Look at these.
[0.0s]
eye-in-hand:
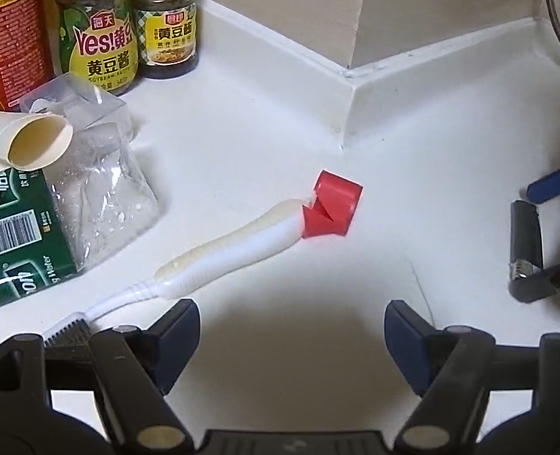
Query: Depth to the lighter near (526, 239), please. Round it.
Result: The camera is separated from the lighter near (526, 239) by 11 inches.
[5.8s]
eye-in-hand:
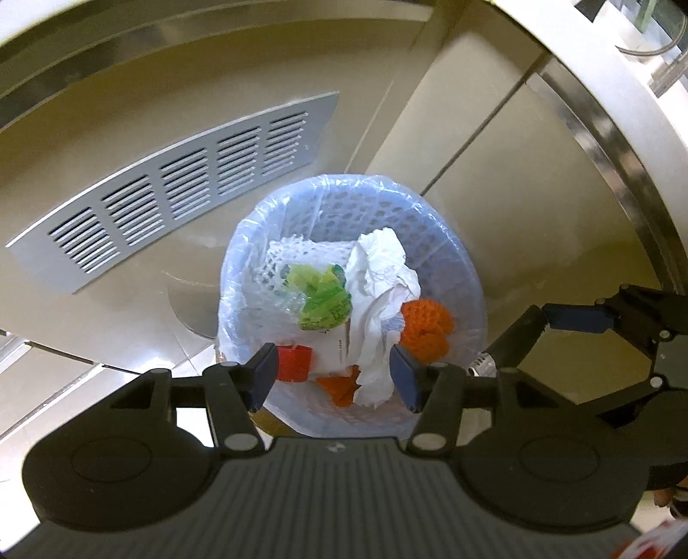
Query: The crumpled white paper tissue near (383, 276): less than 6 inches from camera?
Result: No.
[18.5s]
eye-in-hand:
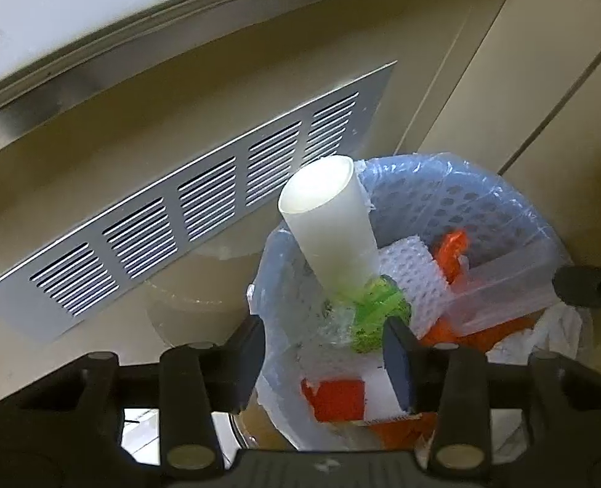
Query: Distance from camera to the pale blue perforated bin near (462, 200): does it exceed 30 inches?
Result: No.
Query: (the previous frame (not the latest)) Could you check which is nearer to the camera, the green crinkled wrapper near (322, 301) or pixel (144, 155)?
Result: Comparing the green crinkled wrapper near (322, 301) and pixel (144, 155), the smaller distance from the camera belongs to pixel (144, 155).
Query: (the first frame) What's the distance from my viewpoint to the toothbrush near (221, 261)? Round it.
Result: The camera depth at the toothbrush near (221, 261) is 10 inches.
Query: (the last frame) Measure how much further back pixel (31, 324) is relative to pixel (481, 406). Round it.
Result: Pixel (31, 324) sits deeper in the scene than pixel (481, 406), by 6 inches.
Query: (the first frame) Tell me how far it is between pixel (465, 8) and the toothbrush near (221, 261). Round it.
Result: Measured in 3D, the distance from pixel (465, 8) to the toothbrush near (221, 261) is 14 inches.
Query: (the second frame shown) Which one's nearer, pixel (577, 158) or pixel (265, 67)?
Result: From the camera's viewpoint, the closer of pixel (577, 158) and pixel (265, 67) is pixel (265, 67).
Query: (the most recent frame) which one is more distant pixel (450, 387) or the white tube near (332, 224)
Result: When pixel (450, 387) and the white tube near (332, 224) are compared by camera distance, the farther is the white tube near (332, 224).
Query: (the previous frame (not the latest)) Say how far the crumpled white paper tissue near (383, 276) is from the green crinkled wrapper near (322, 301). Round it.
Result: The crumpled white paper tissue near (383, 276) and the green crinkled wrapper near (322, 301) sit about 2 inches from each other.
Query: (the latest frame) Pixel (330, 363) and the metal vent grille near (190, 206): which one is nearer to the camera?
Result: Comparing pixel (330, 363) and the metal vent grille near (190, 206), the smaller distance from the camera belongs to the metal vent grille near (190, 206).
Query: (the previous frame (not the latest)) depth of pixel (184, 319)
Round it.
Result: The camera's distance to pixel (184, 319) comes out to 14 inches.
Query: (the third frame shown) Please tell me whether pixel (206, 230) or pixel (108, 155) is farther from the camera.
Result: Of pixel (206, 230) and pixel (108, 155), the more remote from the camera is pixel (206, 230).
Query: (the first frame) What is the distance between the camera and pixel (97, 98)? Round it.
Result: The estimated depth of pixel (97, 98) from the camera is 12 inches.
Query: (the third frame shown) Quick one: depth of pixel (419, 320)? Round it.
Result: Pixel (419, 320) appears at a camera distance of 12 inches.
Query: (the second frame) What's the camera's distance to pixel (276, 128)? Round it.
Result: The distance between the lens and pixel (276, 128) is 8 inches.
